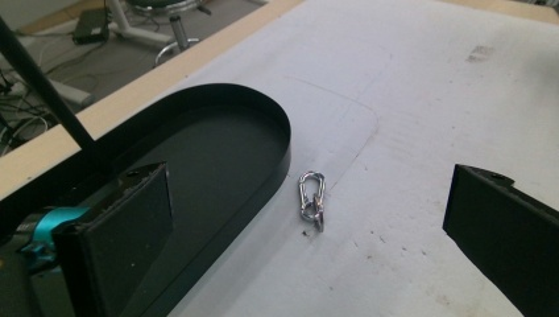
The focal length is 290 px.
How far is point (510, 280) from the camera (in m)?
0.07
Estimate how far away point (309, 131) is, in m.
0.30
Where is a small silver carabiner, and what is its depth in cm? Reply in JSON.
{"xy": [313, 214], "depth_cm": 23.4}
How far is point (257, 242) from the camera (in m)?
0.22
